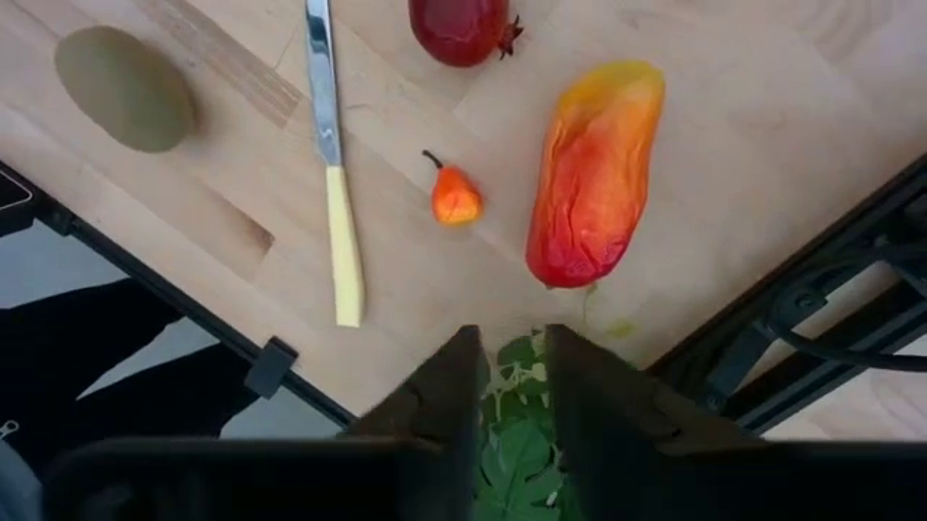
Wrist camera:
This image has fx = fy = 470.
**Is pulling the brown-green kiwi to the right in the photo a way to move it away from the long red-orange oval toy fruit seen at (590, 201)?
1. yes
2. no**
2. no

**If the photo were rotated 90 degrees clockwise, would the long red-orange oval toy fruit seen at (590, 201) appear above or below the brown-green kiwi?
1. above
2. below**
2. below

